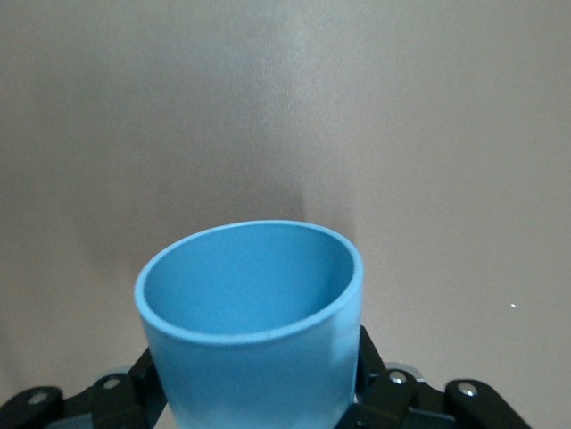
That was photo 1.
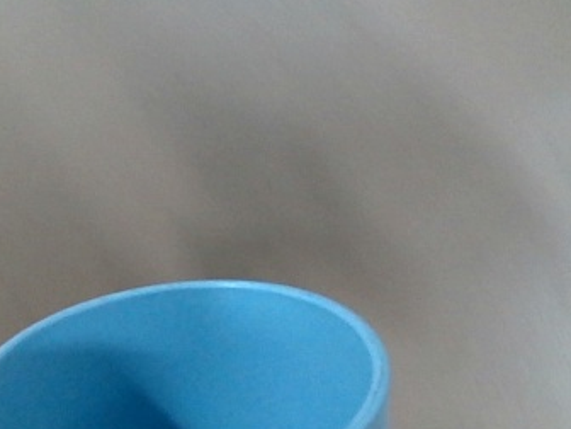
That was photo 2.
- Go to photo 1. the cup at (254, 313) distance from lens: 159 millimetres
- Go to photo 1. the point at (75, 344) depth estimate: 176 millimetres
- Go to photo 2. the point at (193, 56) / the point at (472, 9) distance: 120 millimetres
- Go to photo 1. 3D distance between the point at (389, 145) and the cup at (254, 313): 116 millimetres
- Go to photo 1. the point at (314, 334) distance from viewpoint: 100 millimetres
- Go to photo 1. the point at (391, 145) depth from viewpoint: 193 millimetres
